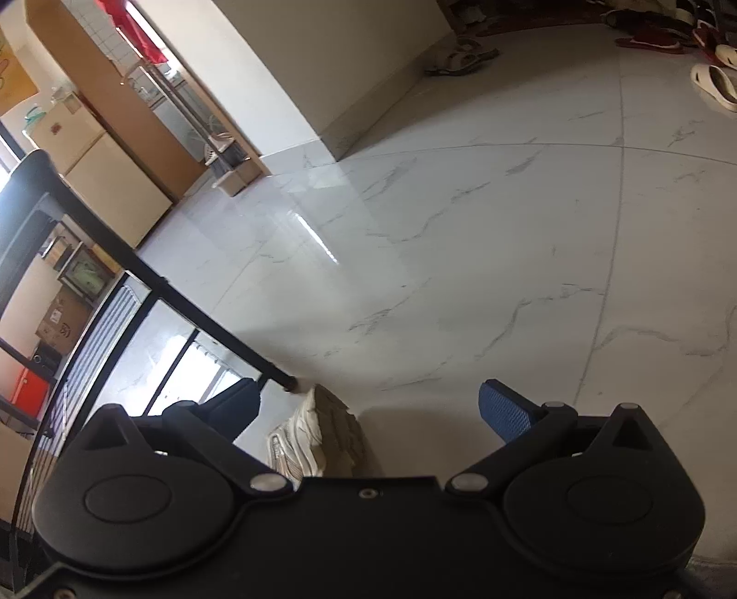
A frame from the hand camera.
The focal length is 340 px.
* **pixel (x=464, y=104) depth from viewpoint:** 79.3 centimetres.
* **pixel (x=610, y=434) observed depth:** 6.5 centimetres.
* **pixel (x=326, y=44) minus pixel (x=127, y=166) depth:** -105.2 centimetres.
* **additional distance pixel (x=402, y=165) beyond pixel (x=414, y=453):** 38.7 centimetres.
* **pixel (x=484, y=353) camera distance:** 36.9 centimetres.
